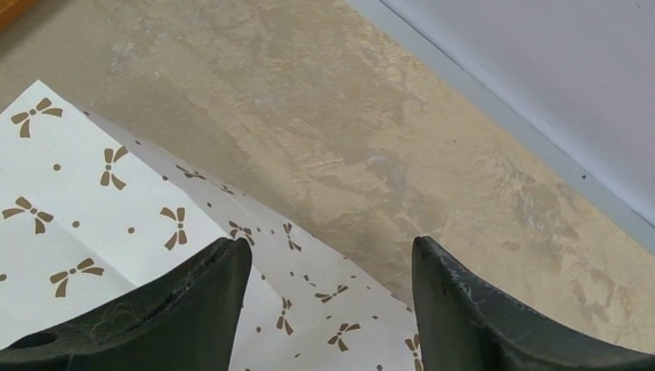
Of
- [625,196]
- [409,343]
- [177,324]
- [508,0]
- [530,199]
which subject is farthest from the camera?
[625,196]

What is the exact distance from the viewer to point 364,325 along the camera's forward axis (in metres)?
0.22

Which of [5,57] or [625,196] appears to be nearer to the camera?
[5,57]

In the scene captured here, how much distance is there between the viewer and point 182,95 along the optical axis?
28.9 centimetres

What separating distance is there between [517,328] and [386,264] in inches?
9.22

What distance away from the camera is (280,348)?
0.717 feet

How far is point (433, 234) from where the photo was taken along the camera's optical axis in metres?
0.32

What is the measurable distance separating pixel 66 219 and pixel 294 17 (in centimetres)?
18.7

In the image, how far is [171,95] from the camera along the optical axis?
0.943ft

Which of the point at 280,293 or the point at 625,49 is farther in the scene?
the point at 625,49

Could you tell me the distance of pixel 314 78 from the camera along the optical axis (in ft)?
1.03

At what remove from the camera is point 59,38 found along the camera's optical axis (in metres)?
0.27

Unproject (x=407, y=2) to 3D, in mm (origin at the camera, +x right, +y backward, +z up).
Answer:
(58, -343, 130)

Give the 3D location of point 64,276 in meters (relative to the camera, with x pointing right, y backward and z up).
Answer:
(-0.098, -0.188, -0.034)

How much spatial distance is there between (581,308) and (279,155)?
0.24m

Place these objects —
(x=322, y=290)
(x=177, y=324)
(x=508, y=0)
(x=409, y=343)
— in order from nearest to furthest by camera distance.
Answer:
1. (x=177, y=324)
2. (x=409, y=343)
3. (x=322, y=290)
4. (x=508, y=0)

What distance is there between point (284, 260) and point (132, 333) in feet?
0.57

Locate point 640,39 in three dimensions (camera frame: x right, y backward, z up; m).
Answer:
(0.170, -0.253, 0.079)

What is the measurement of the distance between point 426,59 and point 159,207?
225mm

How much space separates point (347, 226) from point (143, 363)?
0.23 meters

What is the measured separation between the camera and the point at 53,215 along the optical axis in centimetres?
19.9

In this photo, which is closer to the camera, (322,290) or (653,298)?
(322,290)

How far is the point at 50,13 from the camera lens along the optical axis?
27.5 cm
